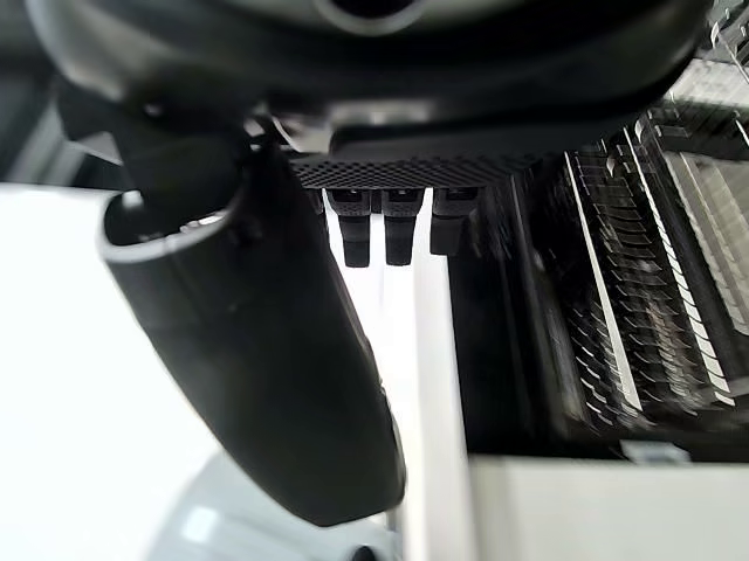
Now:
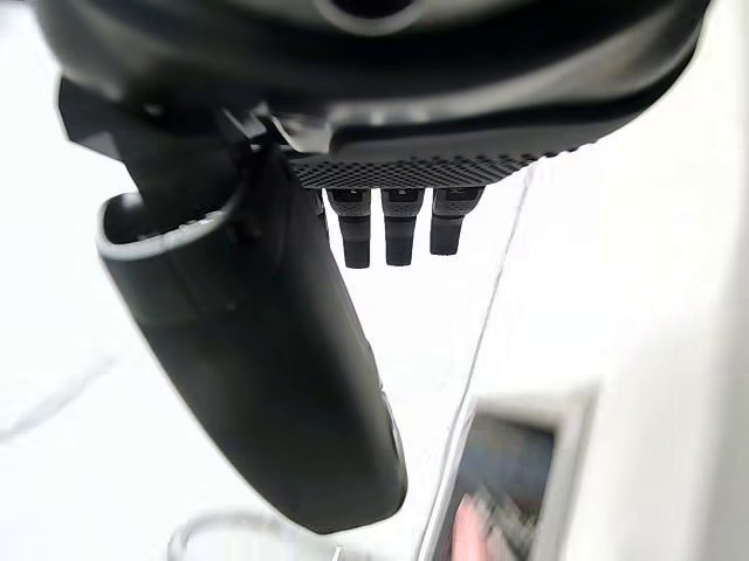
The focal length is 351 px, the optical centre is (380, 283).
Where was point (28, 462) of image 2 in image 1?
out of view
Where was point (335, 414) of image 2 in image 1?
on the gripper
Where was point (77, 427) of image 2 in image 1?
out of view
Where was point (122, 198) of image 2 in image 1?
on the gripper
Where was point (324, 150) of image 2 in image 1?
on the gripper
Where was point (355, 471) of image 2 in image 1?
on the gripper
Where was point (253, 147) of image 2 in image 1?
on the gripper
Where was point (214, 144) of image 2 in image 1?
on the gripper
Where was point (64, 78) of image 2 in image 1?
on the gripper
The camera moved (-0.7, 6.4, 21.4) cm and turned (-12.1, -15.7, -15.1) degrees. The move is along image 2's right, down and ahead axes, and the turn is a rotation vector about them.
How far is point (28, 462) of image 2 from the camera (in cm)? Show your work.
Same point in image 1: out of view, so can't triangulate
Depth by eye ≈ 48.3 cm
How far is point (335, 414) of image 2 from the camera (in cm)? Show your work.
Same point in image 1: it moves with the camera, so can't triangulate
Depth by eye ≈ 6.7 cm
